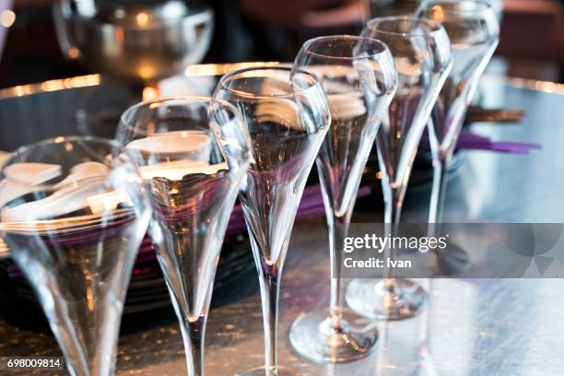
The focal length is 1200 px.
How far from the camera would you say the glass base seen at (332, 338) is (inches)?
Estimated at 32.2 in.
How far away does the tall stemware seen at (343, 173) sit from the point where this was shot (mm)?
783 mm from the camera.
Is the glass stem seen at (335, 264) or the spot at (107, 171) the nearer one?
The spot at (107, 171) is nearer the lens.
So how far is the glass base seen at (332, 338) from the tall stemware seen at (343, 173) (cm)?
Around 11.7 cm.
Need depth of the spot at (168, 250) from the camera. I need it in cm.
I'd say 67.8 cm.
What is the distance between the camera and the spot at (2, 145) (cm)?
106.3 cm.
